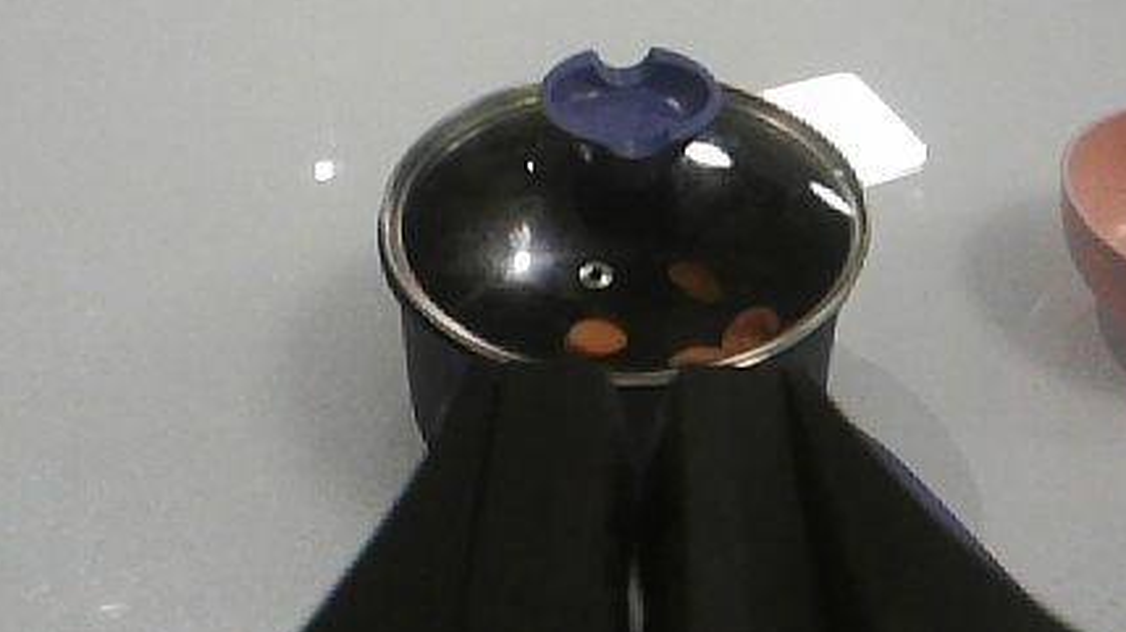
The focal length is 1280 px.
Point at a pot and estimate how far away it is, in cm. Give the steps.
Position in the image: (513, 195)
Edge pixels: (394, 292), (861, 193)
Size in pixels = √((861 - 394)² + (292 - 193)²) = 477 px
Actual size ≈ 16.8 cm
Distance = focal length · actual size / size in pixels = 1280 · 16.8 / 477 = 45.1 cm
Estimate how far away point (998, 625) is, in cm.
7.6
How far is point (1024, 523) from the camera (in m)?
0.457
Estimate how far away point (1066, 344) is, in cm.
52.9
